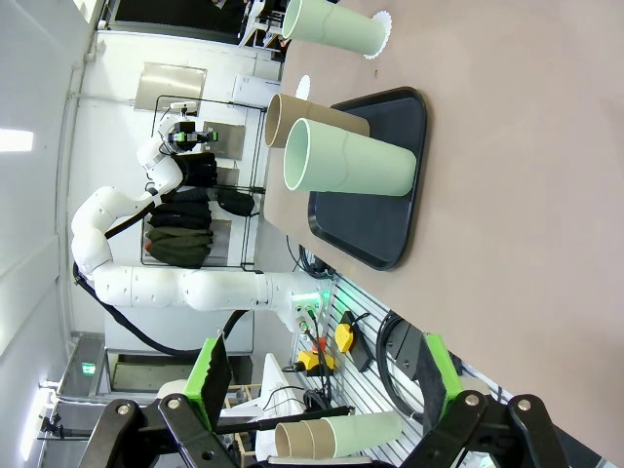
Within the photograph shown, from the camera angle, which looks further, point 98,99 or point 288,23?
point 98,99

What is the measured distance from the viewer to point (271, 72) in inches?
157.49

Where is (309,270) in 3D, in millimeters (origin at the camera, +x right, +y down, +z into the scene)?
(-10, 76, 1015)

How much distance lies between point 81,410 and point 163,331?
1375mm

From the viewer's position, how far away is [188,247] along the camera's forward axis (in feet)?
12.86

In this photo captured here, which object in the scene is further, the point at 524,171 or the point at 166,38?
the point at 166,38

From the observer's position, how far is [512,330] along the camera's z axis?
299 millimetres

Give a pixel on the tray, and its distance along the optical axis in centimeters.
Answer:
[363, 226], 57.0 centimeters

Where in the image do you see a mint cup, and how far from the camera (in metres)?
[336, 27], 0.487 metres

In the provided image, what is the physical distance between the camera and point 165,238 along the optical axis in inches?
150.51

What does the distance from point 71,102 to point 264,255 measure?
3007 mm

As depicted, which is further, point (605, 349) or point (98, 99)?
point (98, 99)

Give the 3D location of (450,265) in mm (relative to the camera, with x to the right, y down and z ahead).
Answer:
(159, 25, 386)

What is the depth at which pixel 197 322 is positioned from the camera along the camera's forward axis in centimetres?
389.8

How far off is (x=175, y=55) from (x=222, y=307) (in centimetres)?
388.8

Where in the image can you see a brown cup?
(314, 116)

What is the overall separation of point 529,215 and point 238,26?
4635 mm

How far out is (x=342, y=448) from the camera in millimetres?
585

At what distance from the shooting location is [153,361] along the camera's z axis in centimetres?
461.2

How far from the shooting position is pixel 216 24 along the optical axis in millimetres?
3770
